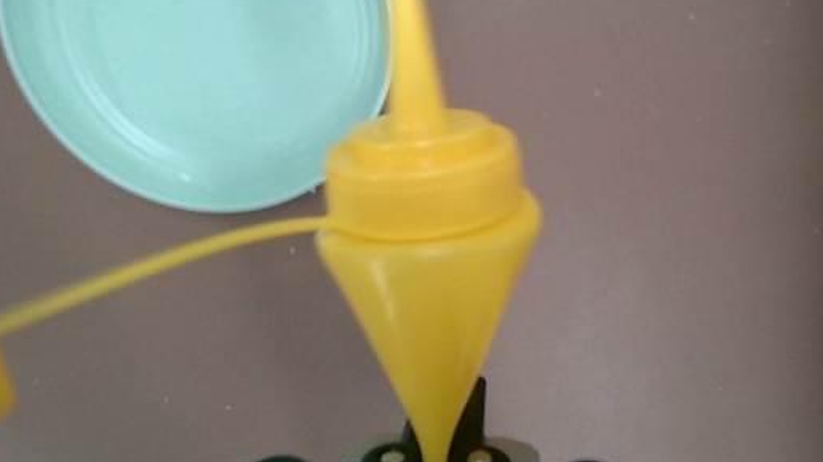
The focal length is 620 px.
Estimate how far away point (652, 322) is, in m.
0.43
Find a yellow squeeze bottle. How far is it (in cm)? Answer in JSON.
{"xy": [425, 242], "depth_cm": 11.0}
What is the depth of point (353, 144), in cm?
11.5
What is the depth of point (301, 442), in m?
0.43
